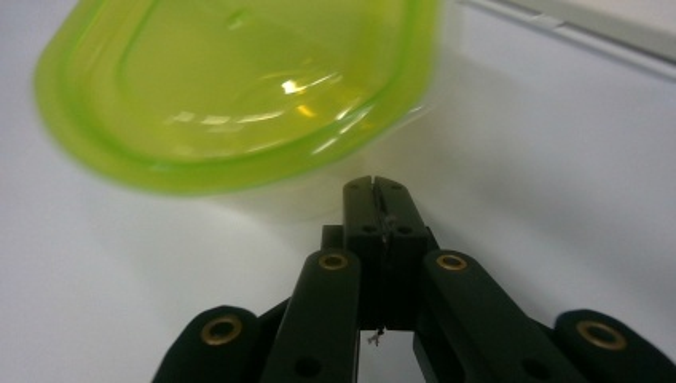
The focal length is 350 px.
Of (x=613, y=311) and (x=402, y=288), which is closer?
(x=402, y=288)

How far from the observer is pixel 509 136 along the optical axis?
0.430 feet

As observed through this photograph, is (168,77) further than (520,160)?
Yes

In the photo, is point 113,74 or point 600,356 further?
point 113,74

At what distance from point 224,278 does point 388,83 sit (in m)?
0.097

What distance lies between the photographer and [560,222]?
11.5 cm

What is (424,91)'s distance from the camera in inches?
5.58

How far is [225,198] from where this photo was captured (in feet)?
0.415

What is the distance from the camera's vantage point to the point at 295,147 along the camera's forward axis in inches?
4.86

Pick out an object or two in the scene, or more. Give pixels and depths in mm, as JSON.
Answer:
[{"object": "lime-green lid", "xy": [239, 88], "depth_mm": 158}]

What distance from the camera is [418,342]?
0.249 feet

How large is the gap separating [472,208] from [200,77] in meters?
0.136

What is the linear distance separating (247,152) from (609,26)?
147 mm

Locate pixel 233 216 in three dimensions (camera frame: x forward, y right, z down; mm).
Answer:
(132, -40, 10)

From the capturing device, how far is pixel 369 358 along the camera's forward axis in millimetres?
96

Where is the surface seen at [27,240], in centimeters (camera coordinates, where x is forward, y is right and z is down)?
(14.4, -12.9, 2.0)

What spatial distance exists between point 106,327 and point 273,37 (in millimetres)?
141

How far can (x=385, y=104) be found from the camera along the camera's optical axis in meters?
0.131
